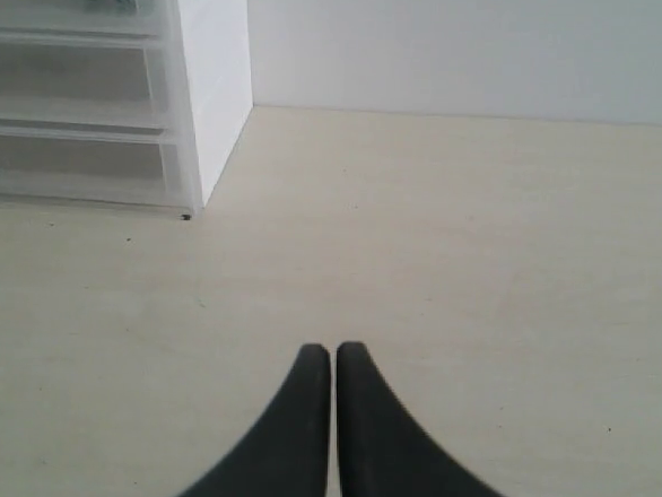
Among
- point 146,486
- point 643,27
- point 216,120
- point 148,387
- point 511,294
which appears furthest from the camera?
point 643,27

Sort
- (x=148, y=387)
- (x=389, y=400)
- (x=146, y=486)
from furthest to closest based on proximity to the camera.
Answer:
(x=148, y=387) > (x=146, y=486) > (x=389, y=400)

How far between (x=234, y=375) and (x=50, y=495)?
4.27 inches

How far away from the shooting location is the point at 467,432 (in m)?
0.311

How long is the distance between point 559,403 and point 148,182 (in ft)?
1.159

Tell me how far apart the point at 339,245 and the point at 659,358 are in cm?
23.3

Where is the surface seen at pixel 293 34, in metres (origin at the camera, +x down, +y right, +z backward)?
(-0.239, -0.042, -0.619)

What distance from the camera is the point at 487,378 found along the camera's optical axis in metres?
0.342

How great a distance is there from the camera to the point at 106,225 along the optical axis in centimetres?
46.5

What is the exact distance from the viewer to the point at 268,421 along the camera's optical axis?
3.33 inches

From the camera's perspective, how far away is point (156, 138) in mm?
442

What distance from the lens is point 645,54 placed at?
0.599m

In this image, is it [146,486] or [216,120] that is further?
[216,120]

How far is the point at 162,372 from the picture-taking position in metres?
0.341

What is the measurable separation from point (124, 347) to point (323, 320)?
0.419 ft

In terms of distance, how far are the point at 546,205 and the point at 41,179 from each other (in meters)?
0.443

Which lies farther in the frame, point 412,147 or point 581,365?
point 412,147

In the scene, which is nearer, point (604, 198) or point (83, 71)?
point (83, 71)

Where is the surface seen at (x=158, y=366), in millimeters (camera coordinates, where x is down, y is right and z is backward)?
(72, -105, -345)

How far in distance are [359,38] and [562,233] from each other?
31.1cm

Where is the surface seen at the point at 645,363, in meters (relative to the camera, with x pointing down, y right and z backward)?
(0.072, 0.199, -0.355)

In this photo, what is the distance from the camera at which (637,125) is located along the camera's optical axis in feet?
2.137

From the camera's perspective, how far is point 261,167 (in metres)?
0.552
